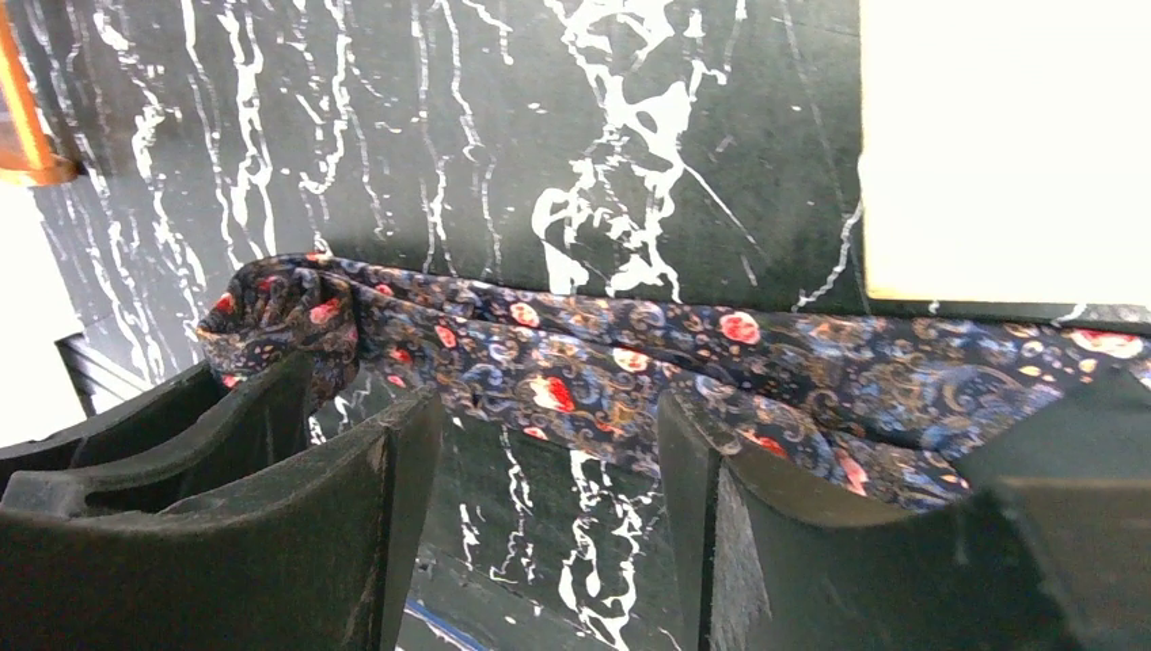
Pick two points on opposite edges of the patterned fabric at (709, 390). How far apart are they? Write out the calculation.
Actual size ≈ 28.3 cm
Edges: (201, 340), (1014, 421)
Size in pixels = √((1014 − 201)² + (421 − 340)²) = 817 px
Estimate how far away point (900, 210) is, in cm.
14.4
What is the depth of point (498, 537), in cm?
30.3
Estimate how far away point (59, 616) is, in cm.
4.3
